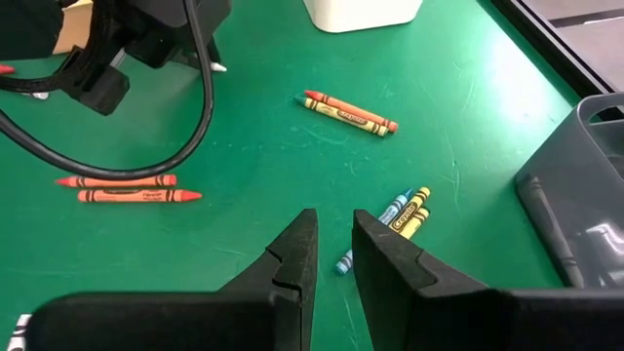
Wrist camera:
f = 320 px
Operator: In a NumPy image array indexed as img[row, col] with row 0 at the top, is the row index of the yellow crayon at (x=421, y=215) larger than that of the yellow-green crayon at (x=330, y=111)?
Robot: yes
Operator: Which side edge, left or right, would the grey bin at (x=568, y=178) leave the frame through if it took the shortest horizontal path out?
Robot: right
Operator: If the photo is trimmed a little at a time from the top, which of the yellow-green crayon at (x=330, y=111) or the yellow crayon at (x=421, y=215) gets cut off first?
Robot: the yellow-green crayon
